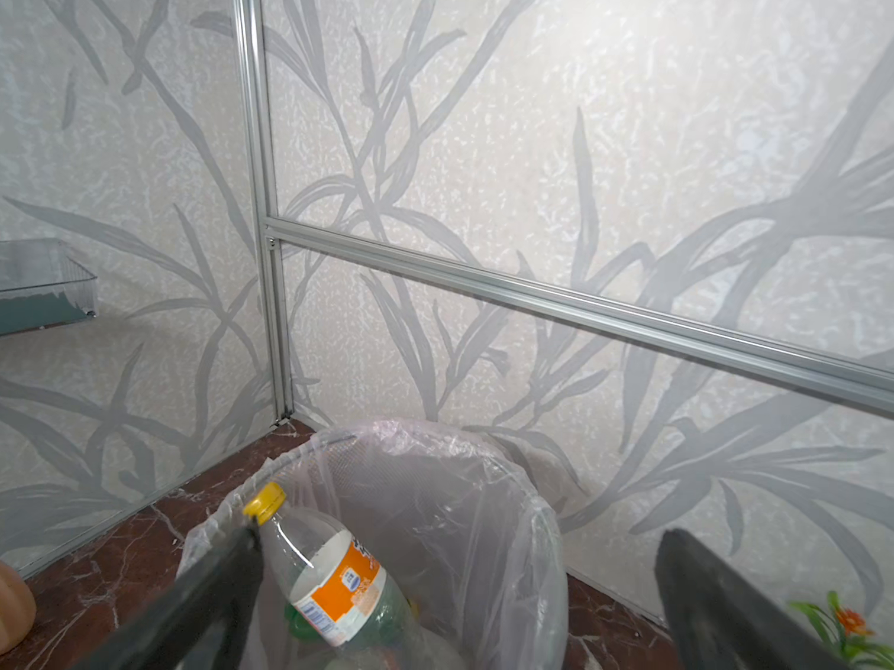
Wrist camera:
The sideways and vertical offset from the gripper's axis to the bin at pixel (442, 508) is 0.3 inches to the left and 10.3 inches down.
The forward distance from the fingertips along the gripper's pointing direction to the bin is 8.8 inches.
